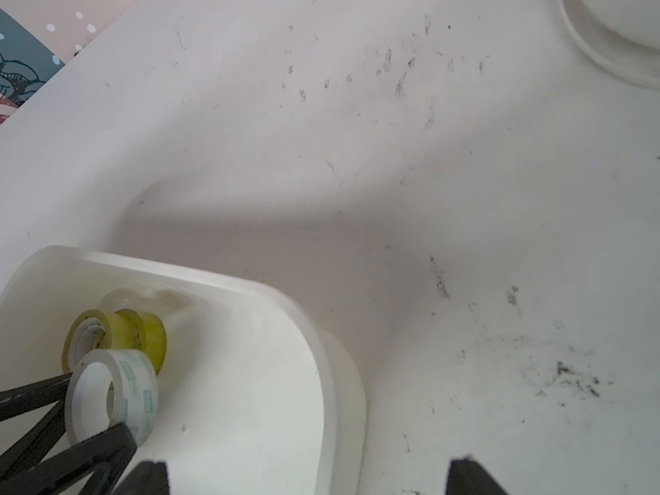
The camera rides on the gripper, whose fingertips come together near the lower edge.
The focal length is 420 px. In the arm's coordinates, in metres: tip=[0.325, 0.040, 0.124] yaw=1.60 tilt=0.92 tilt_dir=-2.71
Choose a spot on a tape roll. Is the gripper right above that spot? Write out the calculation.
Tape roll: pixel (99, 405)
Going straight down, the gripper lands at: (421, 445)
Offset right in the picture ≈ -0.135 m
Offset up in the picture ≈ 0.015 m
Picture right, in the arm's axes = (cos(yaw), sin(yaw)) = (cos(1.60), sin(1.60)) = (-0.029, 1.000)
Picture up, in the arm's axes = (-sin(yaw), cos(yaw)) = (-1.000, -0.029)
Move = offset right · picture right + offset up · picture up = -0.135 · (-0.029, 1.000) + 0.015 · (-1.000, -0.029) = (-0.011, -0.135) m
Target = tip + move = (0.325, 0.040) + (-0.011, -0.135) = (0.314, -0.095) m
Length of the move = √((-0.011)² + (-0.135)²) = 0.135 m
Lined up (within 0.02 m)? 0.135 ≥ 0.02, so no
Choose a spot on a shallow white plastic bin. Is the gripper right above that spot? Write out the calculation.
Shallow white plastic bin: pixel (261, 415)
Going straight down, the gripper lands at: (421, 445)
Offset right in the picture ≈ -0.086 m
Offset up in the picture ≈ 0.011 m
Picture right, in the arm's axes = (cos(yaw), sin(yaw)) = (cos(1.60), sin(1.60)) = (-0.029, 1.000)
Picture up, in the arm's axes = (-sin(yaw), cos(yaw)) = (-1.000, -0.029)
Move = offset right · picture right + offset up · picture up = -0.086 · (-0.029, 1.000) + 0.011 · (-1.000, -0.029) = (-0.009, -0.086) m
Target = tip + move = (0.325, 0.040) + (-0.009, -0.086) = (0.316, -0.046) m
Length of the move = √((-0.009)² + (-0.086)²) = 0.086 m
Lined up (within 0.02 m)? 0.086 ≥ 0.02, so no
